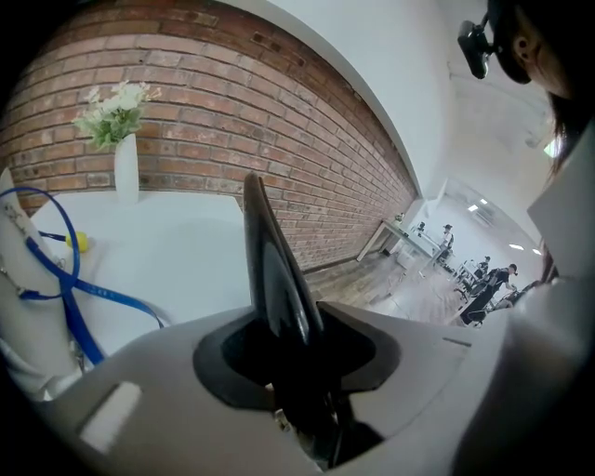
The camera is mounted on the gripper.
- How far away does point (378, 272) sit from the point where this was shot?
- 200.4 cm
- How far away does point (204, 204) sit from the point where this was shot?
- 42.4 cm
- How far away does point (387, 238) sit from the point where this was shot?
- 262.8 cm
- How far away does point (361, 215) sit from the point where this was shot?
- 130.3 cm
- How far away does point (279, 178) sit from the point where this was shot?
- 62.7 cm
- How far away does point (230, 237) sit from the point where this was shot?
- 34.8 cm
